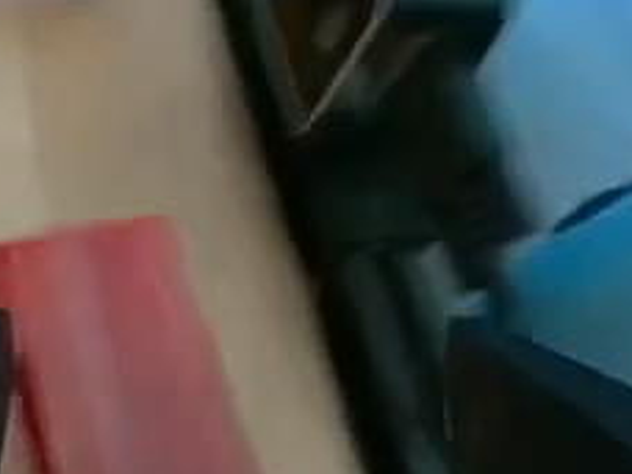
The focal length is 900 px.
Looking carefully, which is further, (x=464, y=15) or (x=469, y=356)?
(x=464, y=15)

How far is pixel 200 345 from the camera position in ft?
0.386

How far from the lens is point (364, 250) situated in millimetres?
188

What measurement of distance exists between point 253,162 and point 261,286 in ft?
0.106

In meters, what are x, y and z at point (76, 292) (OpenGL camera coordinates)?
(-0.032, -0.007, -0.116)

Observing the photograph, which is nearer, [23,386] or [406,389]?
[23,386]

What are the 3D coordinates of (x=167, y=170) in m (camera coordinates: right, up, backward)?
(-0.032, 0.014, -0.191)

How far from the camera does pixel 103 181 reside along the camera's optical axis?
0.184 m

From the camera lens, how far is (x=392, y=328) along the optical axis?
0.591 ft

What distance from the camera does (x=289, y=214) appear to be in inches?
7.66

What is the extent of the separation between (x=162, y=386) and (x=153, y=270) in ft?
0.056

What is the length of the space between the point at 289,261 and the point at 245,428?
3.9 cm

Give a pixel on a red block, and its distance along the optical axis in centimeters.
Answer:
[131, 442], 10.7 centimeters

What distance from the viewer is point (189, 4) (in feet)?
0.734

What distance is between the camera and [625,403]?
0.088m

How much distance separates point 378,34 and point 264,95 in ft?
0.159

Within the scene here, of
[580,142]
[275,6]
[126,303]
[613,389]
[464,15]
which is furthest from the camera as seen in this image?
[580,142]

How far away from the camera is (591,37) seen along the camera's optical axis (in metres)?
1.707
